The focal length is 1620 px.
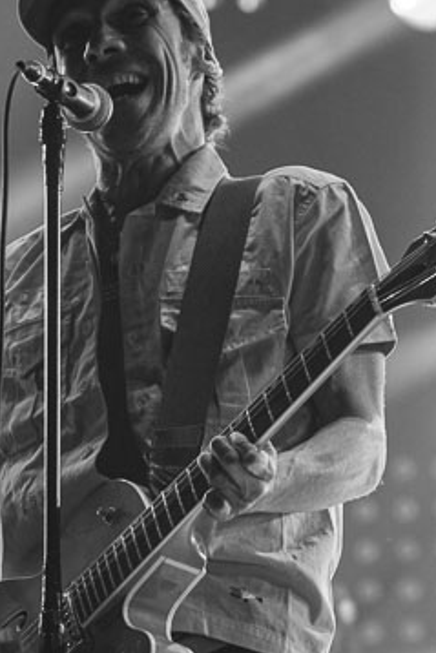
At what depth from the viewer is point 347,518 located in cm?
629

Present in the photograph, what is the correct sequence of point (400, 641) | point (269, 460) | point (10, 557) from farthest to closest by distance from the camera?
1. point (400, 641)
2. point (10, 557)
3. point (269, 460)

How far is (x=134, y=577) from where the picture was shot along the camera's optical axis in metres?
2.31

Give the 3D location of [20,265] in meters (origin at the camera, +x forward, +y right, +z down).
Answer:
(3.04, -0.37, -0.11)

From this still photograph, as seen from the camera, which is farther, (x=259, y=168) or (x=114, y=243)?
(x=259, y=168)

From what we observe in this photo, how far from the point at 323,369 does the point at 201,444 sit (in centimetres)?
25

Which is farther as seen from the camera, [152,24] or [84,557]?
[152,24]

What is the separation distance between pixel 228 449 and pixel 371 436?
0.37m

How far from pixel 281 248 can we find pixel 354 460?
0.42 meters

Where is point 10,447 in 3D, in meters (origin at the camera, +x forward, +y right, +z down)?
(2.80, -0.36, 0.21)

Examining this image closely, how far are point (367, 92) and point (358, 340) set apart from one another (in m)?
4.32

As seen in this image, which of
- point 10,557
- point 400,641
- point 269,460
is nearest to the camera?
point 269,460

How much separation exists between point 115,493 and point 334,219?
60 centimetres

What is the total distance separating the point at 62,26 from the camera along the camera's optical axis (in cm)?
300

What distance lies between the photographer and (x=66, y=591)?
2.44m

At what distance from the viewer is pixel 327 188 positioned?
2.73 m

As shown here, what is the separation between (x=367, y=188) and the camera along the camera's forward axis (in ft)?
21.3

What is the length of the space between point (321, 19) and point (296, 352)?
13.6 feet

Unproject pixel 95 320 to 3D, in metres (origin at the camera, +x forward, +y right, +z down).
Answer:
(2.77, -0.21, -0.01)

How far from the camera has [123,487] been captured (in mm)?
2438

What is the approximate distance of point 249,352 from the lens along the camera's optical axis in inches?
101

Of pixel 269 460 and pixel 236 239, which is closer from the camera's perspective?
pixel 269 460

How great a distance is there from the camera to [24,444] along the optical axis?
2.77 m
